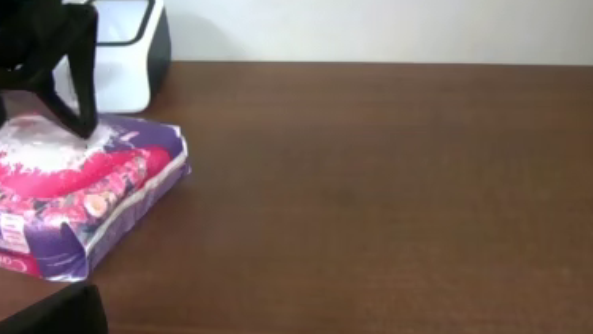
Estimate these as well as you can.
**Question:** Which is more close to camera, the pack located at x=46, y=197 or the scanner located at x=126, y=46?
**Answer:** pack

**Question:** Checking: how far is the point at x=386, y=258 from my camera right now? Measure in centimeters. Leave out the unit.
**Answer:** 34

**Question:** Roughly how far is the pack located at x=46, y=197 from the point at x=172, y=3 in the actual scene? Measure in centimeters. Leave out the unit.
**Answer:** 35

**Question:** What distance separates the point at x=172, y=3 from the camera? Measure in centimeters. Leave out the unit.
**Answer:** 61

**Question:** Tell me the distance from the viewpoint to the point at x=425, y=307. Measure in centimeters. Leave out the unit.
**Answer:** 30

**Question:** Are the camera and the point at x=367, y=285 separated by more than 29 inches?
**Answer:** no

